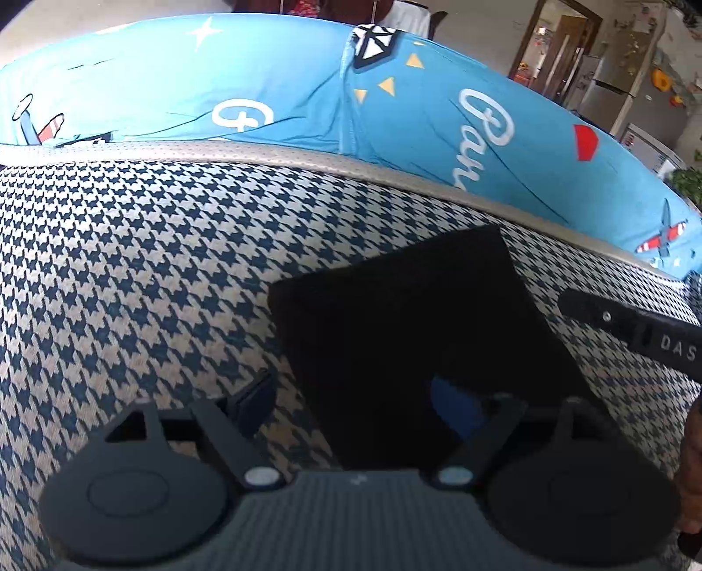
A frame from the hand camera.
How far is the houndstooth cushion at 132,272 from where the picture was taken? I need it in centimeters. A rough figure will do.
I'd say 21 cm.
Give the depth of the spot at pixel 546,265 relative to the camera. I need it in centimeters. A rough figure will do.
Estimated at 34 cm.
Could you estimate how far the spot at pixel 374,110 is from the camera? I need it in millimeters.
Its depth is about 330 mm.
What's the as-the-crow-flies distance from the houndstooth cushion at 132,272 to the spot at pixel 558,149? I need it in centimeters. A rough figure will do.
My estimate is 51 cm.
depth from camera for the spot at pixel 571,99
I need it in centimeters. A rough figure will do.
The camera is 203 cm from the spot at pixel 571,99.
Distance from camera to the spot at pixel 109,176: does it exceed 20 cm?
yes
